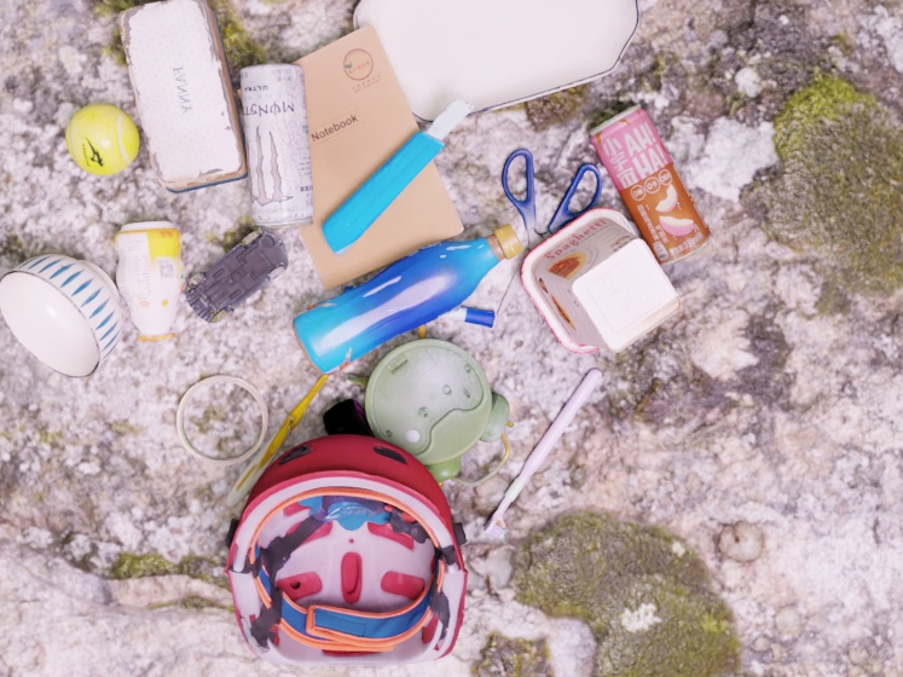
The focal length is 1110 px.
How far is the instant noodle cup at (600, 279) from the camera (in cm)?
100.1
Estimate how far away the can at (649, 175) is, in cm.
103.9
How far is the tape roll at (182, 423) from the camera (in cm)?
105.1
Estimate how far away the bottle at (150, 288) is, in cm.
101.9
